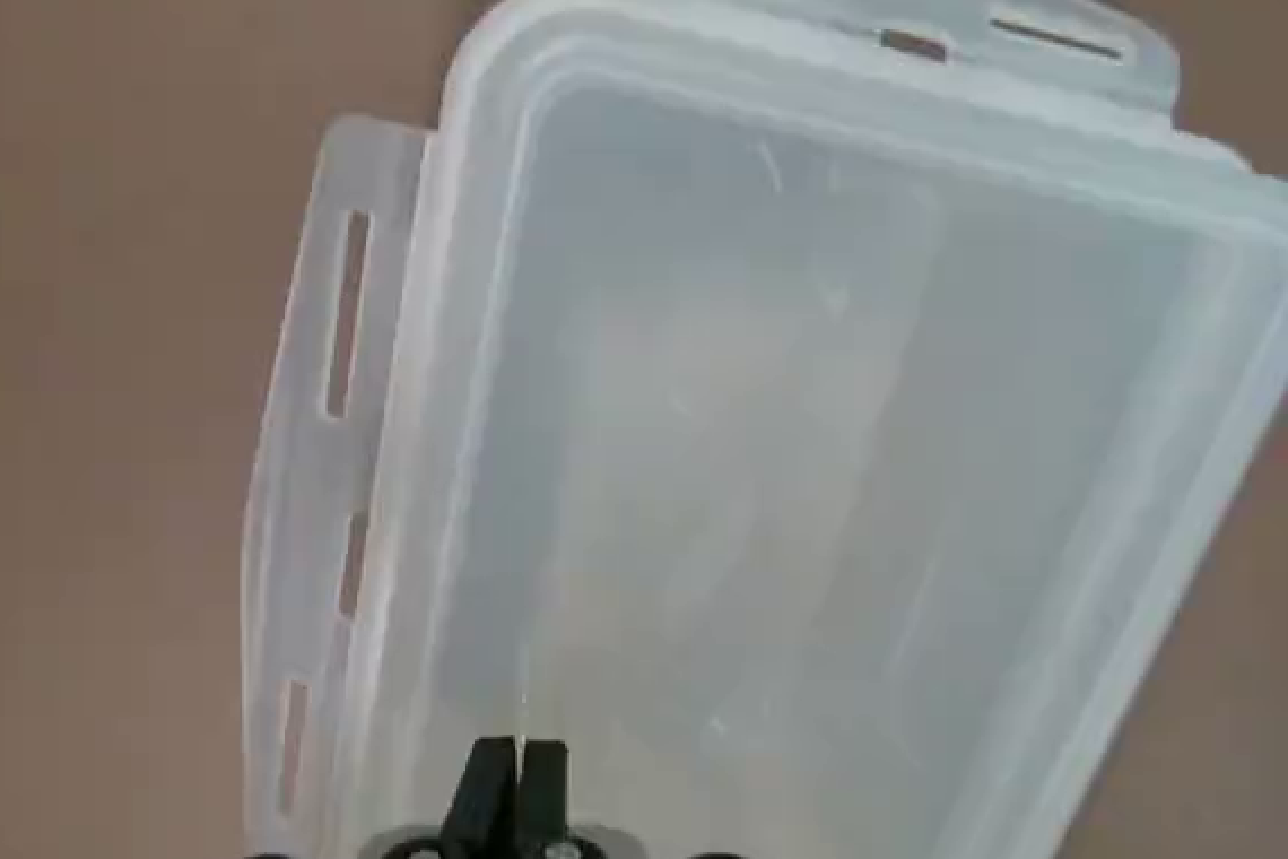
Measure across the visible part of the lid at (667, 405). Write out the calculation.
Physical size ≈ 31.0 cm
Endpoints: (283, 341), (1230, 501)
Size in the image = √((1230 - 283)² + (501 - 341)²) = 960 px
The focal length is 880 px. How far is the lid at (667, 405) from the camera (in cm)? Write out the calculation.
Depth = focal length · physical size / size in the image = 880 · 31.0 / 960 = 28.4 cm
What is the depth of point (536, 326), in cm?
26.0
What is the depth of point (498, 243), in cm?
20.1
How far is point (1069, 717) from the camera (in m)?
0.310
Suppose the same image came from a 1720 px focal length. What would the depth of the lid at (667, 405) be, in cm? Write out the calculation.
Depth = focal length · physical size / size in the image = 1720 · 31.0 / 960 = 55.5 cm
